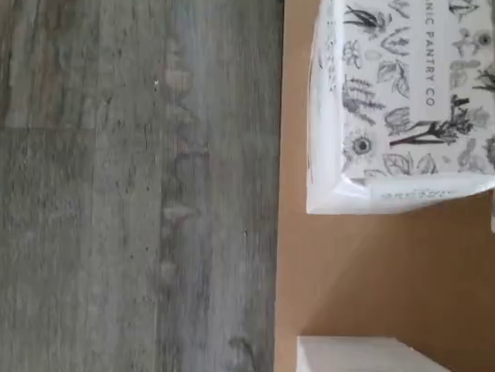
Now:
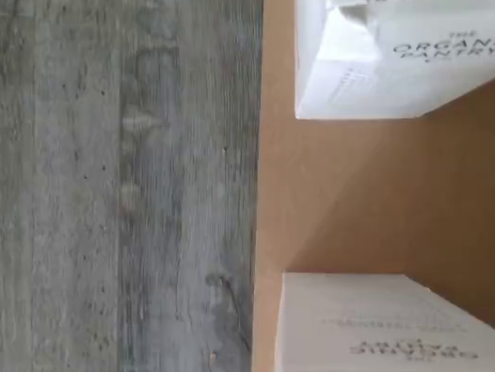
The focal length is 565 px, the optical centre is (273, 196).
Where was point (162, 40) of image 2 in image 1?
[196, 147]
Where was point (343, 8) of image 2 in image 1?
[351, 179]
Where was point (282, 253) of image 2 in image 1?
[297, 320]
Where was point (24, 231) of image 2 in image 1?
[80, 302]
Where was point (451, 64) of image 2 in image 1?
[418, 200]
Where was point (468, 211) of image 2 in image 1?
[442, 286]
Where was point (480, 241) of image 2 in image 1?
[452, 310]
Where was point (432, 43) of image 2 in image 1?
[404, 193]
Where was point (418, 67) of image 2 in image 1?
[397, 200]
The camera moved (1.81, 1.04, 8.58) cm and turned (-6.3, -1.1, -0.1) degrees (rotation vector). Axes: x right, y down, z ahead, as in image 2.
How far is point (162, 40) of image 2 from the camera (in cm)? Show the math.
Same point in image 1: (196, 147)
Lens distortion: small
Without the rotation = (196, 147) rotated by (6.3, 1.1, 0.1) degrees = (206, 84)
Parallax in x = 206 − 162 = 44 px
Pixels from centre = 206 − 273 = -67 px
Depth = (focal length × move right − pixels from centre × move ahead) ÷ parallax = (565 × 1.81 − (-67) × 8.58) ÷ 44 = (1022.65 − (-574.86)) ÷ 44 = 1597.51 ÷ 44 = 36.3 cm
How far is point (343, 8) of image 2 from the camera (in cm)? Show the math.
Same point in image 1: (351, 179)
Lens distortion: small
Without the rotation = (351, 179) rotated by (6.3, 1.1, 0.1) degrees = (363, 116)
Parallax in y = 116 − 8 = 108 px
Pixels from centre = 116 − 196 = -80 px
Depth = (focal length × move down − pixels from centre × move ahead) ÷ parallax = (565 × 1.04 − (-80) × 8.58) ÷ 108 = (587.6 − (-686.4)) ÷ 108 = 1274 ÷ 108 = 11.8 cm
